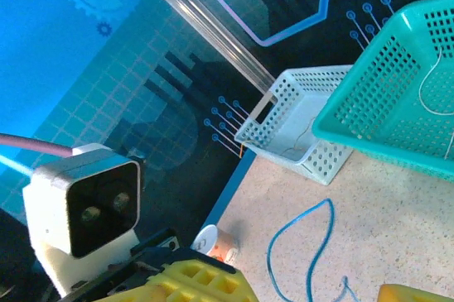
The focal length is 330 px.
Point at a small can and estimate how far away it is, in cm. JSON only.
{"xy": [212, 242], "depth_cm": 61.3}
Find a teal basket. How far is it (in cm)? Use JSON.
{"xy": [374, 115], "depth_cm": 52.9}
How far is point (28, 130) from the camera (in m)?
0.62
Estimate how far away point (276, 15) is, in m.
0.68
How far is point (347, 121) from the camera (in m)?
0.52
